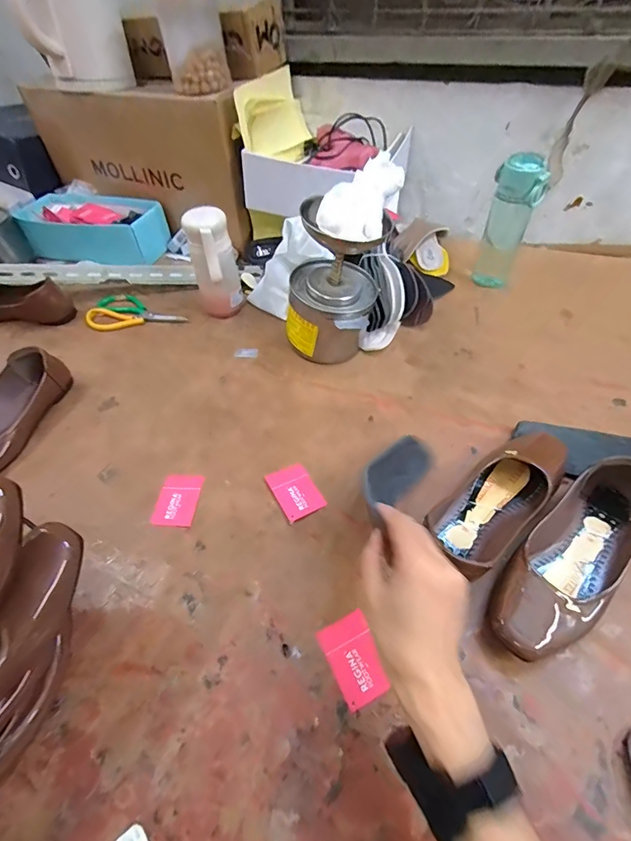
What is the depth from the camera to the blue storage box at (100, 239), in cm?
90.7
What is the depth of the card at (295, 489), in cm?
51.7
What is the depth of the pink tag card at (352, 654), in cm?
39.8
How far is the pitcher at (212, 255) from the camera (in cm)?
70.4
